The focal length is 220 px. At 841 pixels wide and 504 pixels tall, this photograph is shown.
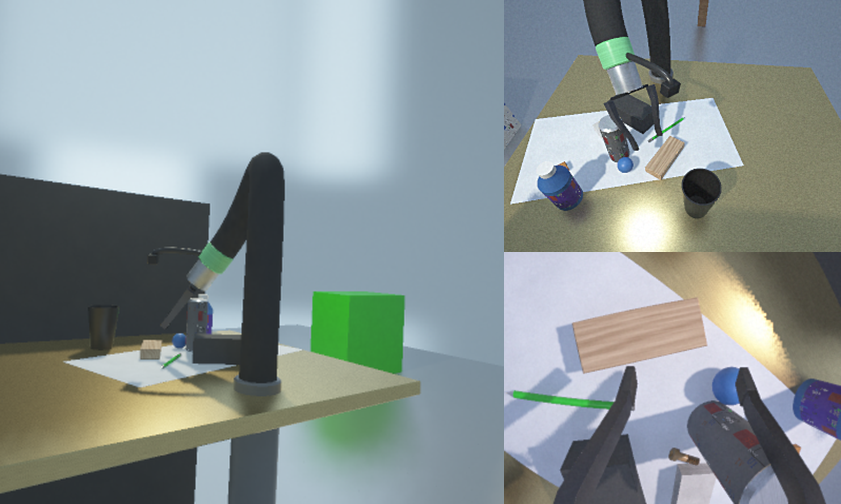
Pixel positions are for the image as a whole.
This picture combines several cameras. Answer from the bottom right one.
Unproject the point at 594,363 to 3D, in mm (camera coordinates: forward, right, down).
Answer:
(187, -69, -12)

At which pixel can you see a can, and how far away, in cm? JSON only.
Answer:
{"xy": [737, 461], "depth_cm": 13.7}

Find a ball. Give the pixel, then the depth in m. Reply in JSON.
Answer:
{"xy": [726, 385], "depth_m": 0.205}

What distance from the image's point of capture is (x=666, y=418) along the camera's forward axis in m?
0.237

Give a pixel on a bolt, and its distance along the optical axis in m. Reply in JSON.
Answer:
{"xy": [682, 457], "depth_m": 0.238}

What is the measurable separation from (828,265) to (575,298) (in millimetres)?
550

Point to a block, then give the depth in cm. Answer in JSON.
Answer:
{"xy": [639, 334], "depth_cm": 19.0}

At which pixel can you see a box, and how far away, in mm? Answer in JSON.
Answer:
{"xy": [615, 502], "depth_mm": 182}

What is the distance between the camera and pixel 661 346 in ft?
0.644

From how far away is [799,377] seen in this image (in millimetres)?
265

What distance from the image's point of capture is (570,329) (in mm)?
199

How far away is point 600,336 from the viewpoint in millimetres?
184

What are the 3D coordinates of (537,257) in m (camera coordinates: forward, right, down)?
(0.175, -0.141, -0.120)

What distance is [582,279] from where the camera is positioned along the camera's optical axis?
191 millimetres

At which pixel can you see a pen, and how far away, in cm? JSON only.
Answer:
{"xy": [562, 400], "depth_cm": 20.4}

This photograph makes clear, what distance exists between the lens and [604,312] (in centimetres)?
20.3

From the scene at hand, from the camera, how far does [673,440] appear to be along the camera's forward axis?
244mm
